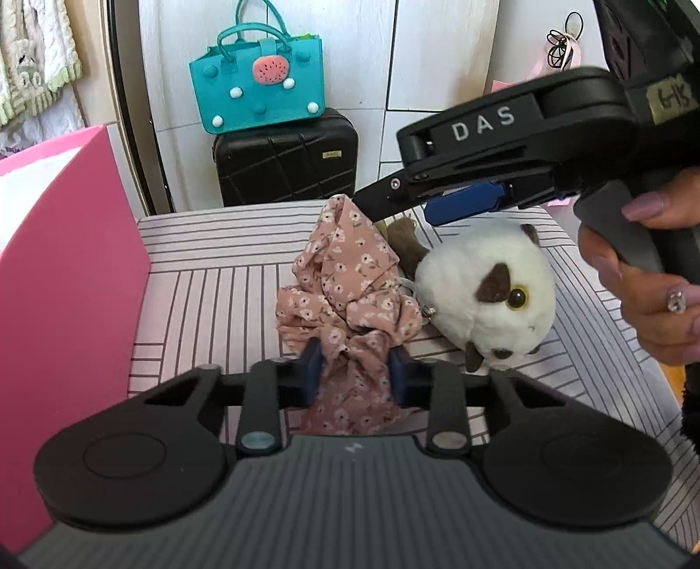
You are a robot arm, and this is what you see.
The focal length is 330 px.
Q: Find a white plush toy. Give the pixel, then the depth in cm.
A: [490, 288], 12.8 centimetres
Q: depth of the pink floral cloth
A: 14.0 centimetres
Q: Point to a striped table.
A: [206, 297]
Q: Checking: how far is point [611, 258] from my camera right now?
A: 8.8 centimetres
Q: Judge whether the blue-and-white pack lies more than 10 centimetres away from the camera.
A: I can't tell, because I don't see any blue-and-white pack.
